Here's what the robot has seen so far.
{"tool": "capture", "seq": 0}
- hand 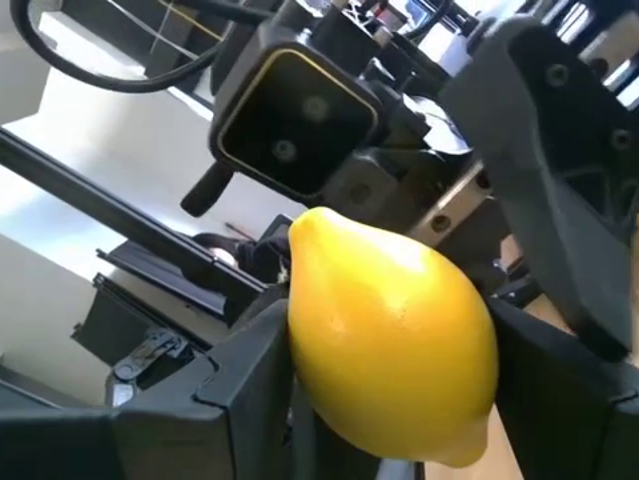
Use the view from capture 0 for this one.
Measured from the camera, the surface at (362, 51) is 5.7 inches away.
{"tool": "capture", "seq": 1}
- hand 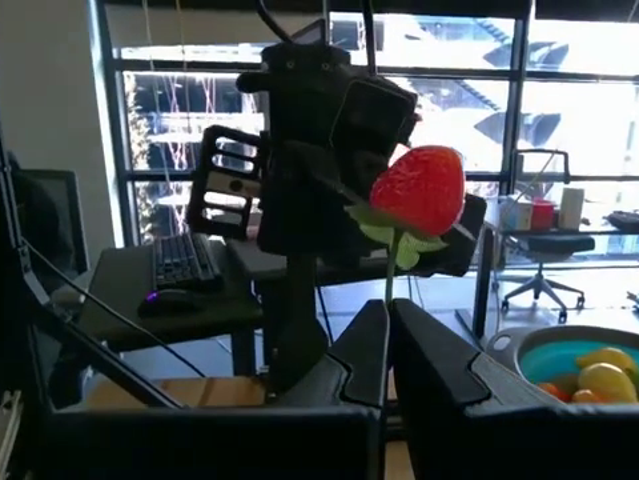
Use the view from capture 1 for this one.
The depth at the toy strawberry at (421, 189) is 4.0 inches.
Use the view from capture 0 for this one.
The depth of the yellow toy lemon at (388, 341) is 3.1 inches.
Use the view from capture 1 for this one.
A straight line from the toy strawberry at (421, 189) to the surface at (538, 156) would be 144.4 inches long.
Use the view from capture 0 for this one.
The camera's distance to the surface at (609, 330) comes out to 2.5 inches.
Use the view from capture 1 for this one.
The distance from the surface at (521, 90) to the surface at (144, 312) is 135.2 inches.
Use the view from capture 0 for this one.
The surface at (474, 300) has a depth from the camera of 3.4 inches.
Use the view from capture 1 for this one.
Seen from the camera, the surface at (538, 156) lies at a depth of 129.1 inches.
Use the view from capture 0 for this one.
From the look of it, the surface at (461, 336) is 3.2 inches from the camera.
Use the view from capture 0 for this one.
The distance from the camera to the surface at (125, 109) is 137.4 inches.
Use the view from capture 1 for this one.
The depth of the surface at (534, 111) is 133.3 inches.
